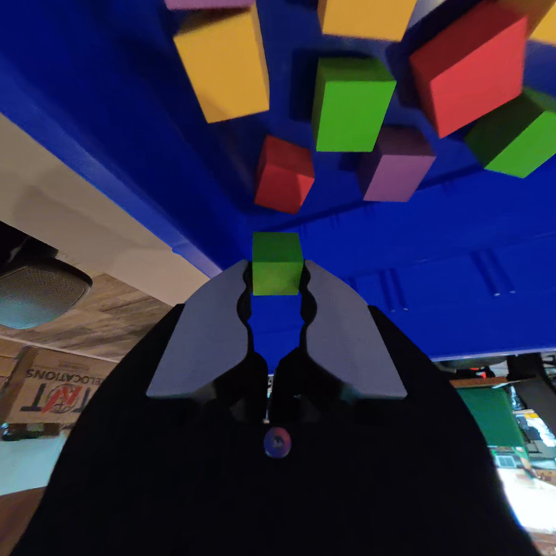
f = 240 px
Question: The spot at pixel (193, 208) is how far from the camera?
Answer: Close to 0.122 m.

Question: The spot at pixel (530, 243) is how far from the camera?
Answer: Close to 0.119 m.

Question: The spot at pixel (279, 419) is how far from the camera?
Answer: Close to 0.072 m.

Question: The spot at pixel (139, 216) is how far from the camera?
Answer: Close to 0.103 m.

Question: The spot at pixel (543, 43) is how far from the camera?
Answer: Close to 0.095 m.

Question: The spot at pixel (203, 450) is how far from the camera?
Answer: Close to 0.048 m.

